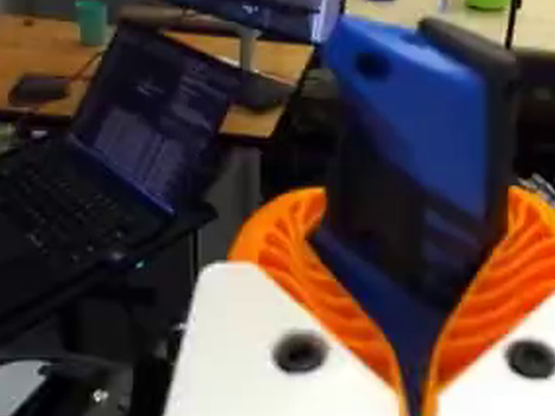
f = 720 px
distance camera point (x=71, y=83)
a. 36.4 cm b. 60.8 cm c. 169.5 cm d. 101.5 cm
c
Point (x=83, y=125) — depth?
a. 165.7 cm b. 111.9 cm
b
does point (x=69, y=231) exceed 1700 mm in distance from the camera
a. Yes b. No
b
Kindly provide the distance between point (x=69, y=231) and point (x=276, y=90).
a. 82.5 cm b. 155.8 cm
a
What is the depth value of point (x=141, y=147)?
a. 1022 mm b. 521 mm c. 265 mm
a
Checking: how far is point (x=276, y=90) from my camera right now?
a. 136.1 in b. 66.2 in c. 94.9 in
b
